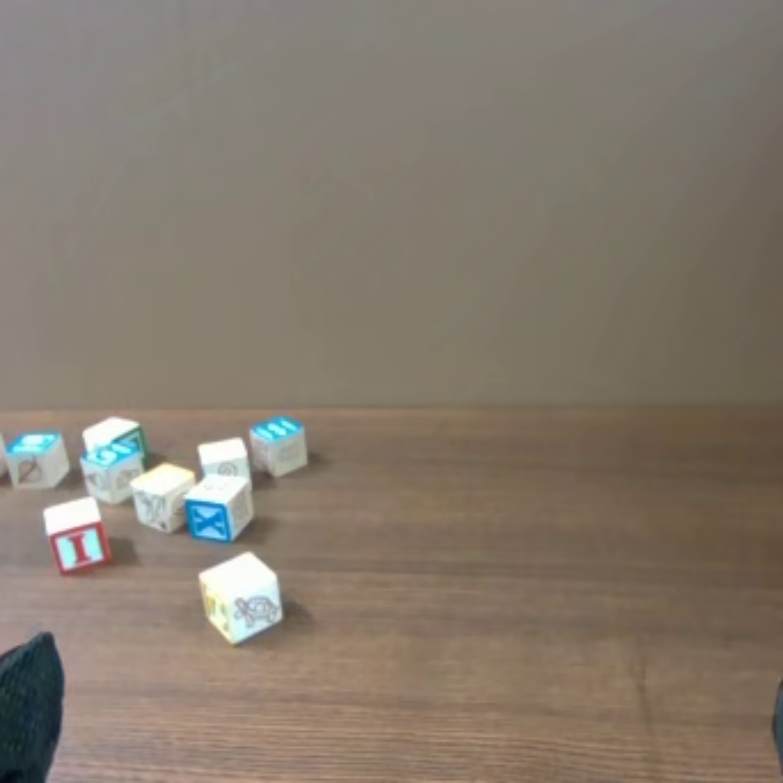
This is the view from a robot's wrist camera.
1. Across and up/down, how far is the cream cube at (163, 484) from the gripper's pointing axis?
left by 16.5cm / down by 16.8cm
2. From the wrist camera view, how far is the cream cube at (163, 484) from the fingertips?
41.0cm
